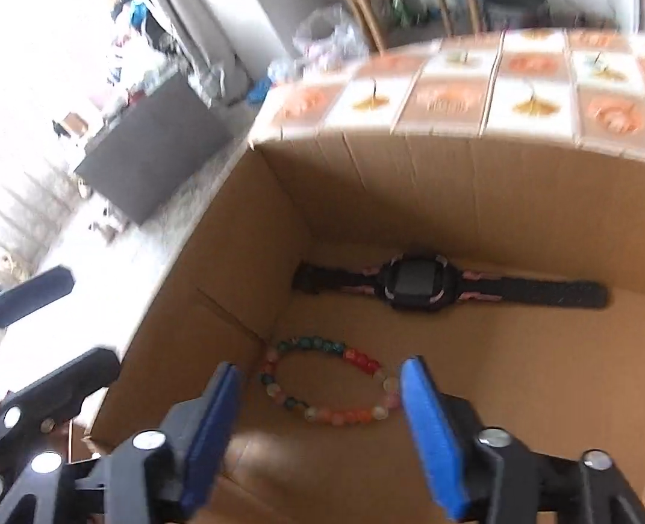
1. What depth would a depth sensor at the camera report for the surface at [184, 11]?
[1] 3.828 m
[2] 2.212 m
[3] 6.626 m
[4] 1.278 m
[4]
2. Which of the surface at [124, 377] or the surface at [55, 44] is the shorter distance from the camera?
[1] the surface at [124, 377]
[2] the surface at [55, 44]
[1]
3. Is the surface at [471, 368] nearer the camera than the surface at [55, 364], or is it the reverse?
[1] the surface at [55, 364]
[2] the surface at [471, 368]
[2]
